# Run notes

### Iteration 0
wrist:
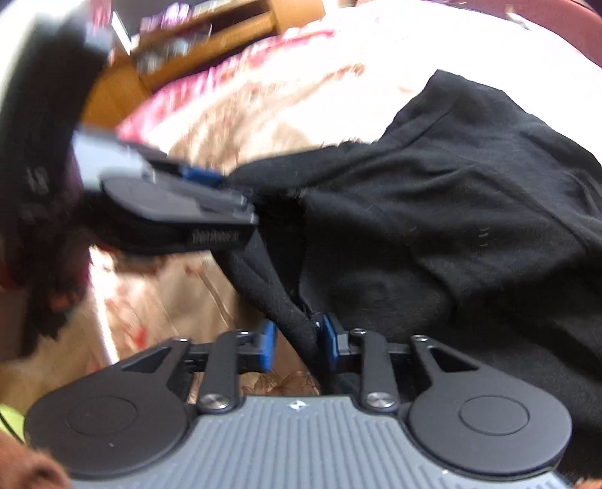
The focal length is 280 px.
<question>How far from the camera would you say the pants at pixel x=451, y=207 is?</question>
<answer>140 mm</answer>

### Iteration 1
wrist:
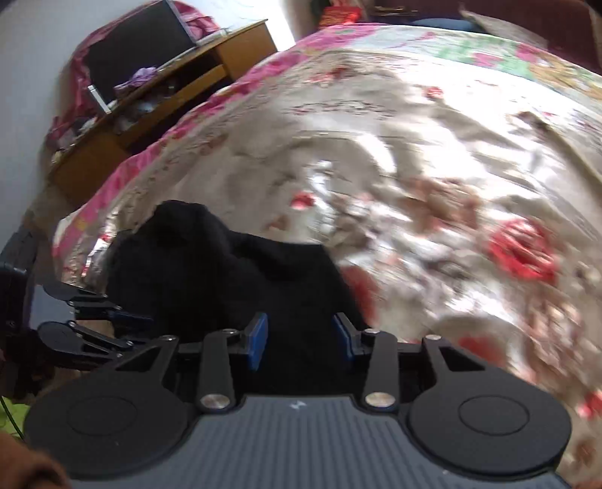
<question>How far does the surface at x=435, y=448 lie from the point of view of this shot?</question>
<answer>38 mm</answer>
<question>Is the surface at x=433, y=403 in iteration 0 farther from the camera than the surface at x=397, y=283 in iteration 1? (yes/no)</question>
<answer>no</answer>
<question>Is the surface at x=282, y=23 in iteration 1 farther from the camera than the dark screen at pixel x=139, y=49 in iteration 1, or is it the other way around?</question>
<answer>the surface at x=282, y=23 in iteration 1</answer>

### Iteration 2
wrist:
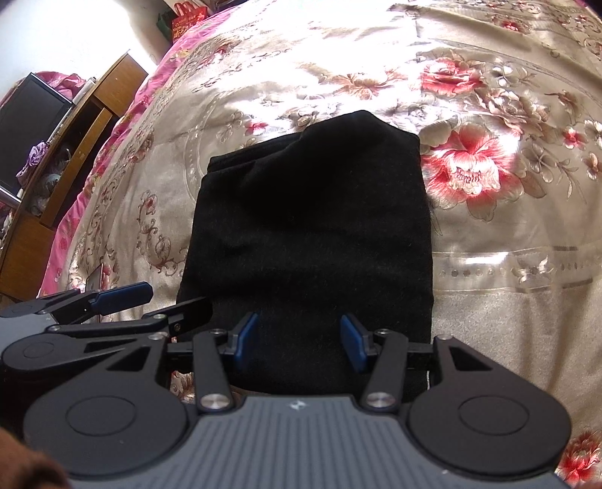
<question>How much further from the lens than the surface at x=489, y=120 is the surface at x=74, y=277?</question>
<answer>243 mm</answer>
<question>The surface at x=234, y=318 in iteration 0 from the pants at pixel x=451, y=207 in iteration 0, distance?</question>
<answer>155 mm</answer>
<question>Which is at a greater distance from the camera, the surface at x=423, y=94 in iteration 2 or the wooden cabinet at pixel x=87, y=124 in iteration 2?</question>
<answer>the wooden cabinet at pixel x=87, y=124 in iteration 2</answer>
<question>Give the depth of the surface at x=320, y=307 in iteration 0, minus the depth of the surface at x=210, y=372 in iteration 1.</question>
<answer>86 mm</answer>
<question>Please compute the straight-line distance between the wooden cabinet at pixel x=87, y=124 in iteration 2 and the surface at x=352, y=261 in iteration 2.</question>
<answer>1482 mm</answer>
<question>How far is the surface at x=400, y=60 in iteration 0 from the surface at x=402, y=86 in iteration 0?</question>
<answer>92 mm</answer>
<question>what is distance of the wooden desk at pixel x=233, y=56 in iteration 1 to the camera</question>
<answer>1130 mm</answer>
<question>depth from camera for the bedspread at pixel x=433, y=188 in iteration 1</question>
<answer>295 mm</answer>
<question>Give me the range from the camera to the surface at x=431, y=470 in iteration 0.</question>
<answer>33 mm</answer>
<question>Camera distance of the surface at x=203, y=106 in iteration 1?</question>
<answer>772 mm</answer>
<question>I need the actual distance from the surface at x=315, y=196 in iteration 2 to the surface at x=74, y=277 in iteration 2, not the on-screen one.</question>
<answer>560 mm</answer>
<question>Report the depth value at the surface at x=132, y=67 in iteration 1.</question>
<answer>1061 mm</answer>
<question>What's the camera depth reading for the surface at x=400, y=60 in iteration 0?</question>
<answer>331 mm</answer>
